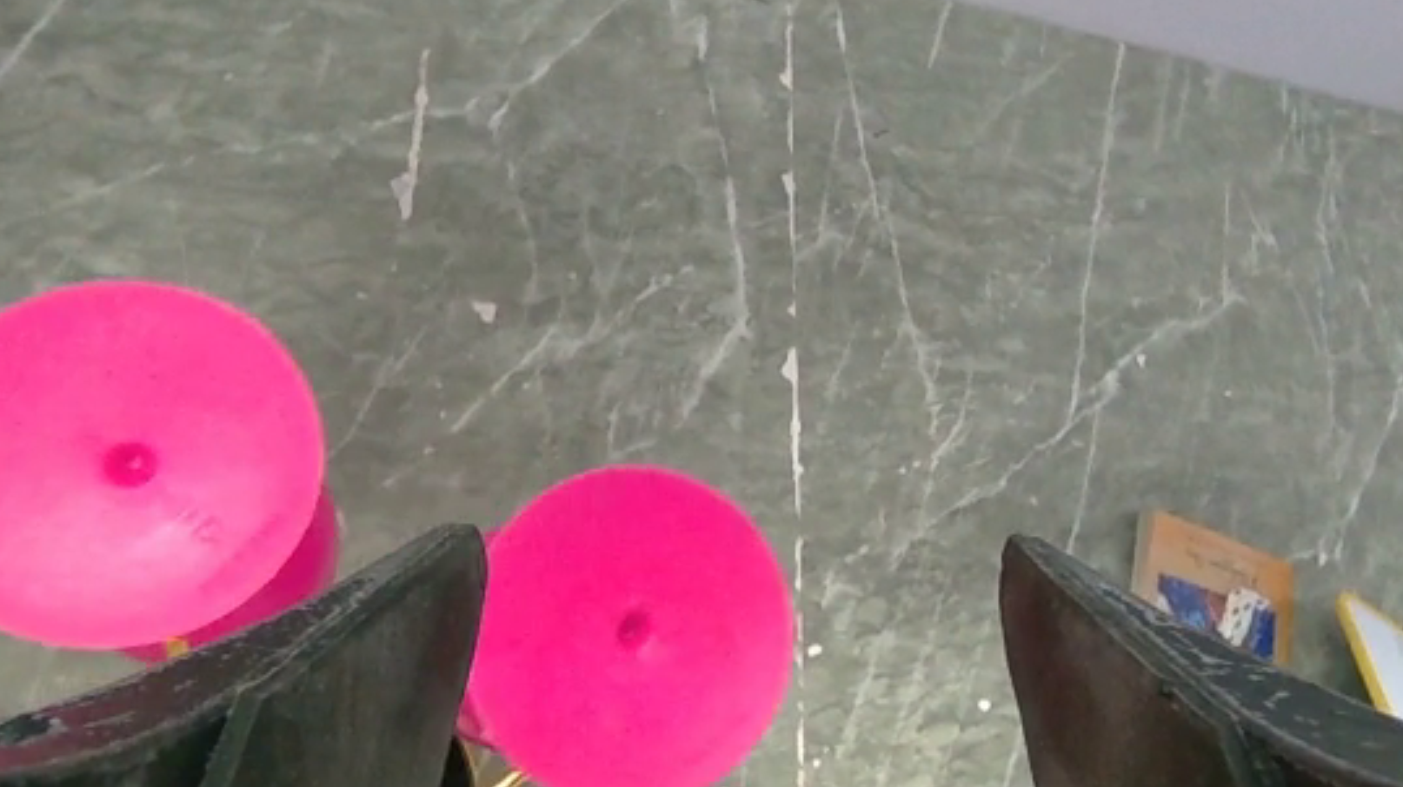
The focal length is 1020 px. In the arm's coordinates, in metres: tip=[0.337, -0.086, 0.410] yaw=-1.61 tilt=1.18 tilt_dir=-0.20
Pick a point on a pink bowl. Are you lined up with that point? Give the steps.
Pink bowl: pixel (632, 660)
Spot straight below the gripper: (618, 604)
Gap right in the image ~ 0.004 m
Gap up in the image ~ -0.012 m
Image right, in the arm's axes = (cos(yaw), sin(yaw)) = (cos(-1.61), sin(-1.61)) = (-0.039, -0.999)
Image up, in the arm's axes = (-sin(yaw), cos(yaw)) = (0.999, -0.039)
Move = gap right * image right + gap up * image up = 0.004 * (-0.039, -0.999) + (-0.012) * (0.999, -0.039) = (-0.012, -0.004) m
Goal = tip + move = (0.337, -0.086) + (-0.012, -0.004) = (0.325, -0.090) m
Length of the move = sqrt((-0.012)**2 + (-0.004)**2) = 0.013 m
Lined up (within 0.02 m)? 0.013 < 0.02, so yes
